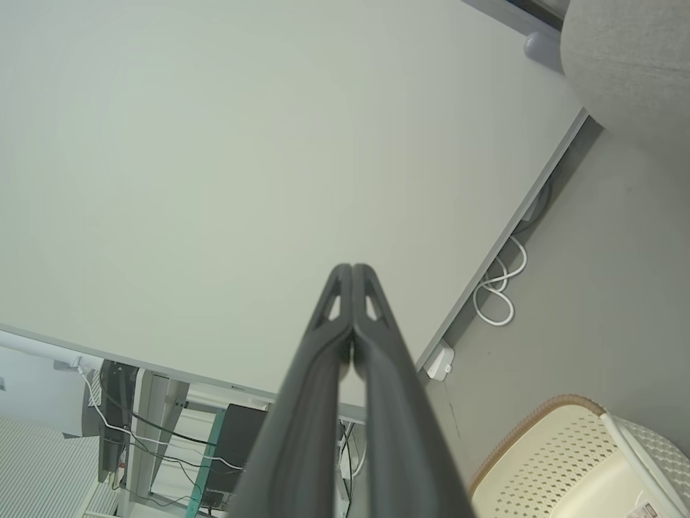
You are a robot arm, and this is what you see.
> Depth of the surface at (x=426, y=53) from the viewer? (in metres) Round it.
roughly 0.57 m
> Depth of the surface at (x=671, y=182) from the viewer? (in metres) Round it.
roughly 0.50 m
> Tell me the distance between the surface at (x=13, y=26) and the surface at (x=483, y=370). (in metres) Round it.
roughly 1.07 m
